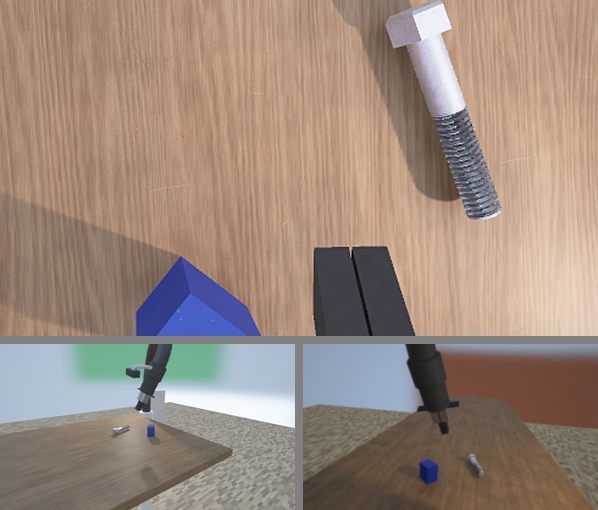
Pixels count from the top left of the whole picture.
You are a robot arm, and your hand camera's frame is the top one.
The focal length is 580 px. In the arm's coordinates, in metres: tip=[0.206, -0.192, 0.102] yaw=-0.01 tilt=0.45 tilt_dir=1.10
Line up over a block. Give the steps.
Block: pixel (198, 334)
Spot straight below the gripper: (253, 190)
Gap right in the image: about -0.032 m
Gap up in the image: about -0.042 m
Image right, in the arm's axes = (cos(yaw), sin(yaw)) = (cos(-0.01), sin(-0.01)) = (1.000, -0.010)
Image up, in the arm's axes = (-sin(yaw), cos(yaw)) = (0.010, 1.000)
Move = gap right * image right + gap up * image up = -0.032 * (1.000, -0.010) + (-0.042) * (0.010, 1.000) = (-0.032, -0.042) m
New position = tip + move = (0.206, -0.192) + (-0.032, -0.042) = (0.174, -0.234) m
Distance to move = sqrt((-0.032)^2 + (-0.042)^2) = 0.053 m
Already lined up (within 0.02 m)? 0.053 >= 0.02, so no
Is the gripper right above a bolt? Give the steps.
Bolt: pixel (446, 105)
Spot straight below the gripper: (253, 190)
Gap right in the image: about 0.082 m
Gap up in the image: about 0.036 m
Image right, in the arm's axes = (cos(yaw), sin(yaw)) = (cos(-0.01), sin(-0.01)) = (1.000, -0.010)
Image up, in the arm's axes = (-sin(yaw), cos(yaw)) = (0.010, 1.000)
Move = gap right * image right + gap up * image up = 0.082 * (1.000, -0.010) + 0.036 * (0.010, 1.000) = (0.082, 0.035) m
New position = tip + move = (0.206, -0.192) + (0.082, 0.035) = (0.288, -0.157) m
Distance to move = sqrt(0.082^2 + 0.035^2) = 0.089 m
Lined up (within 0.02 m)? 0.089 >= 0.02, so no
